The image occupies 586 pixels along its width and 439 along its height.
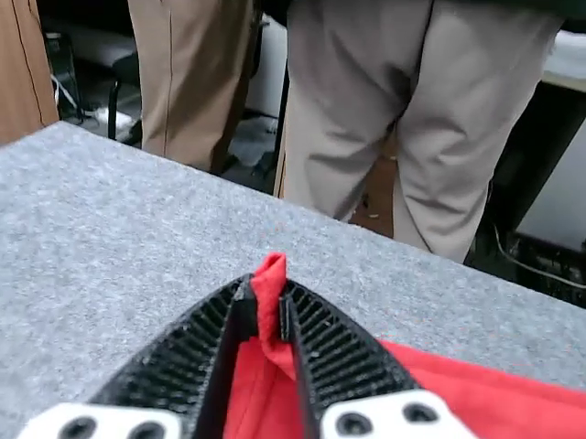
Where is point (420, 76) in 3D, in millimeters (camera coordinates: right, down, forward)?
(182, -182, 548)

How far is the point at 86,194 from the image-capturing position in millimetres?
433

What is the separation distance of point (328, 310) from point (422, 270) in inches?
11.32

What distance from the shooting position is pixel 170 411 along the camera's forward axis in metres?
0.077

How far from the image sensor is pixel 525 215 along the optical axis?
125.7cm

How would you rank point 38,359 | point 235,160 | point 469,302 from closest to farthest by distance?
point 38,359 < point 469,302 < point 235,160

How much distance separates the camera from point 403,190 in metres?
0.681

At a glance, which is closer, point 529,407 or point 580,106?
point 529,407

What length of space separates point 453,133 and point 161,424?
0.579 metres

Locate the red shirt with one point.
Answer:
[270,283]

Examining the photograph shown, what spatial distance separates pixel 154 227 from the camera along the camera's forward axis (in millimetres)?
397

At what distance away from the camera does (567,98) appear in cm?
110.0

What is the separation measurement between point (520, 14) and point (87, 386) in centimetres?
54.6

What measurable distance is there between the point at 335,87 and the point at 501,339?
406mm

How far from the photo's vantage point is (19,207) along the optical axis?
1.338ft

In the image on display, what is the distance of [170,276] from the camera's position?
1.141ft

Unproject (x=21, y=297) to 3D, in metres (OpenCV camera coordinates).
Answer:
(-0.199, 0.063, 0.319)

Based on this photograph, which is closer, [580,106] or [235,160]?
[580,106]
